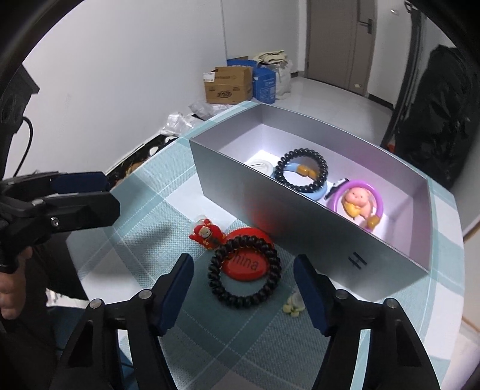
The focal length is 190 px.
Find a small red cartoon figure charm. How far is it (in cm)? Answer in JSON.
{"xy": [207, 233], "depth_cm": 13.0}
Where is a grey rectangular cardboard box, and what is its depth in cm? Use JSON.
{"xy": [395, 253], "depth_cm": 6.7}
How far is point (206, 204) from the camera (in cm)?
17.0
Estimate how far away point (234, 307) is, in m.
0.113
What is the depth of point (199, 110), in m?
1.005
